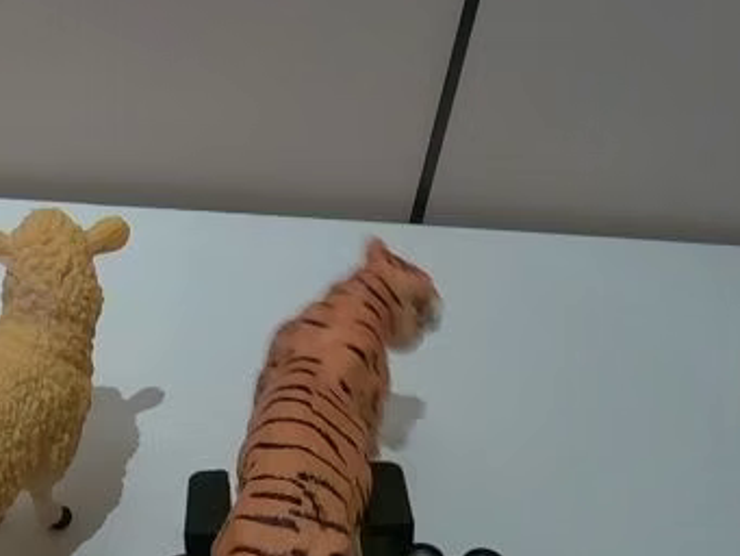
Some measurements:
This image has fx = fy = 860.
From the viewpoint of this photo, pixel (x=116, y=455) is 7.8in away.
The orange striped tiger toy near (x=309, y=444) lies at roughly 6.2in from the camera.
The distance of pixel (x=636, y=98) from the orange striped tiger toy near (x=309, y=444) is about 7.3in.
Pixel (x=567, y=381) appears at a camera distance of 9.9in.
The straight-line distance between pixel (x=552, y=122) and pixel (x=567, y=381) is 3.5in.
